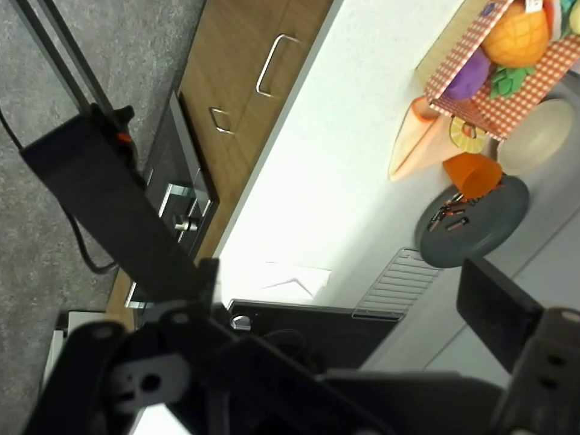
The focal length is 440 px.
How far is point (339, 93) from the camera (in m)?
0.677
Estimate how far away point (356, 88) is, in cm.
67.7
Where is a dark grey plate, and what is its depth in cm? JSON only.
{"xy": [506, 220], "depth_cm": 88.0}
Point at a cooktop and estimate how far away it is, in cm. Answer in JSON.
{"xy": [310, 328], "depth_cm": 101.4}
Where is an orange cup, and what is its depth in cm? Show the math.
Location: (473, 176)
Edge pixels: (464, 152), (485, 194)
Apparent span = sqrt((485 - 464)^2 + (194 - 152)^2) = 47 px
Actual span: about 8.1 cm
Distance from the camera = focal length * actual span / apparent span = 440 * 8.1 / 47 = 75.8 cm
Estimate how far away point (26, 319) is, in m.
1.979
